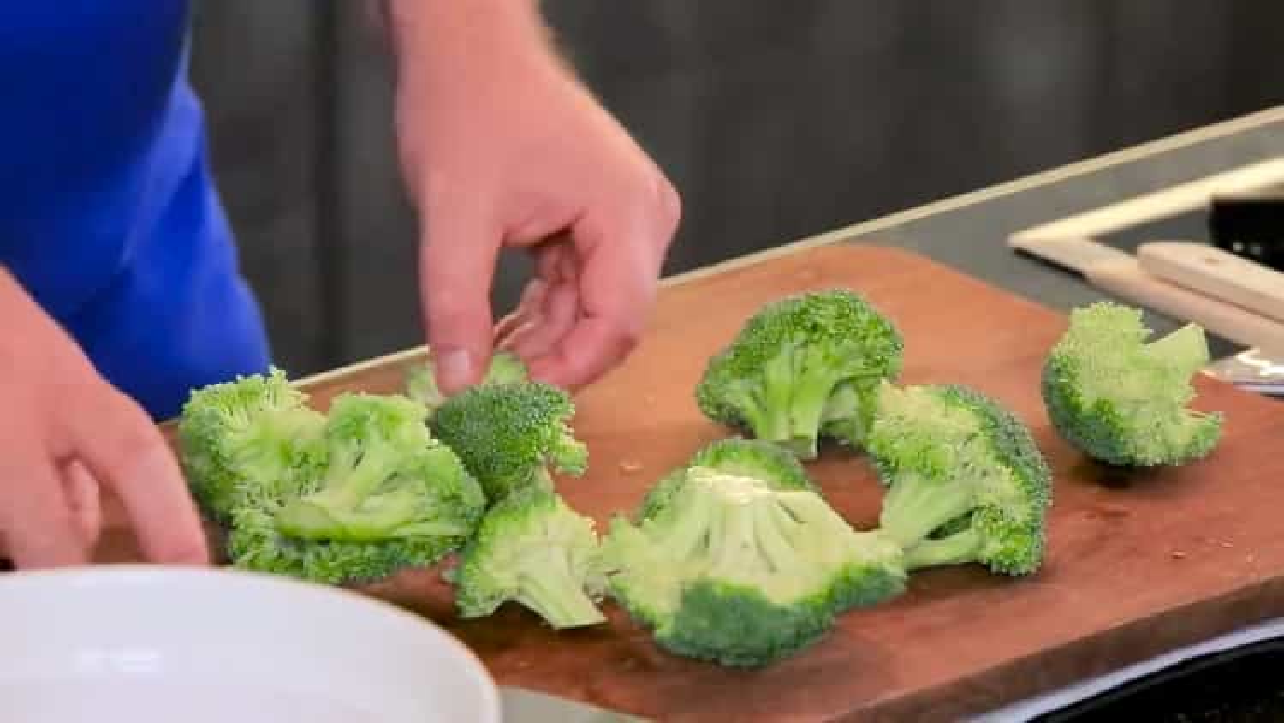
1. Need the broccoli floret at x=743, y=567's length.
0.3 ft.
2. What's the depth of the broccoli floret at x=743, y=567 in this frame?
4.0 ft.
